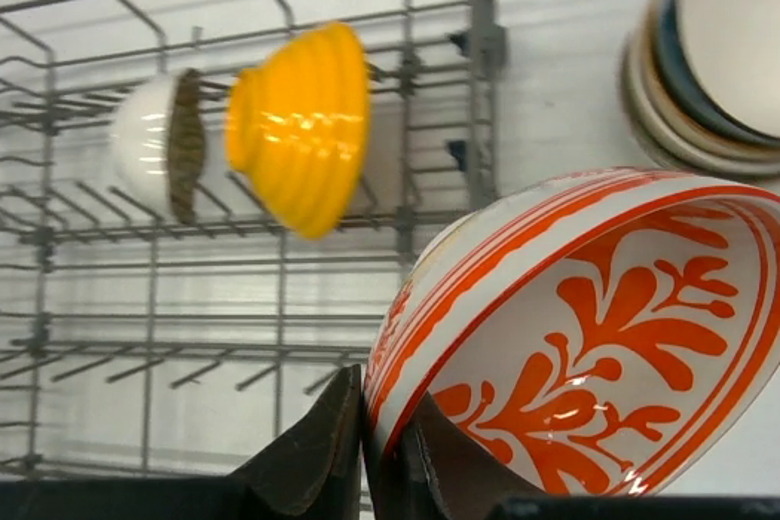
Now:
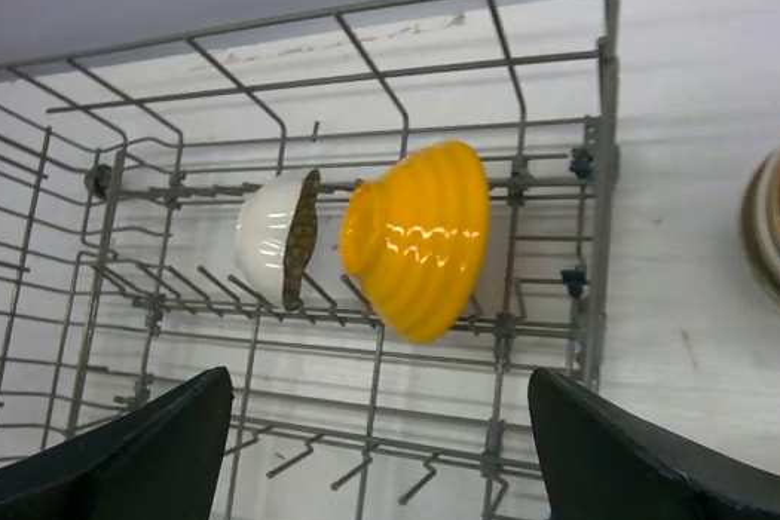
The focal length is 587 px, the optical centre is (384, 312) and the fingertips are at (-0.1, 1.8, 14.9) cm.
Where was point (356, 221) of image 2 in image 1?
[237, 116]
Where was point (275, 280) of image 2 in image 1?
[157, 185]
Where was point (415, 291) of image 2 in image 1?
[301, 183]
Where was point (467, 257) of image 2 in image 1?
[349, 143]
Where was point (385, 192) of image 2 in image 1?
[263, 80]
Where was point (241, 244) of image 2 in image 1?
[119, 154]
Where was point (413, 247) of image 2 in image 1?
[294, 136]
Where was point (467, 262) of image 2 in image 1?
[349, 147]
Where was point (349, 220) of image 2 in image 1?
[230, 116]
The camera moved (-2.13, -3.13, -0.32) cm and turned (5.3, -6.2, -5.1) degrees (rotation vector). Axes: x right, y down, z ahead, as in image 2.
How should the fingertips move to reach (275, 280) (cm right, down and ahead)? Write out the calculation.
Same point in image 1: (157, 185)
Lens distortion: small
Without the rotation = (157, 185) rotated by (-5.3, 6.2, 5.1) degrees = (239, 228)
Parallax in y = 228 − 280 = -52 px
Pixels from centre = 228 − 312 = -84 px
Depth = (focal length × move down − pixels from centre × move ahead) / parallax = (587 × (-3.13) − (-84) × (-0.32)) / (-52) = (-1837.31 − 26.88) / (-52) = -1864.19 / (-52) = 35.8 cm
Right of the camera = (x − centre x) × depth / focal length = (275 − 384) × 35.8 / 587 = -6.6 cm
Down from the camera = (y − centre y) × depth / focal length = (280 − 312) × 35.8 / 587 = -2.0 cm
From the fingertips = (right, down, depth) − fingertips = (-6.6, -2.0, 35.8) − (-0.1, 1.8, 14.9) = (-6.5, -3.8, 20.9) cm
Would the fingertips close on that exact spot? no
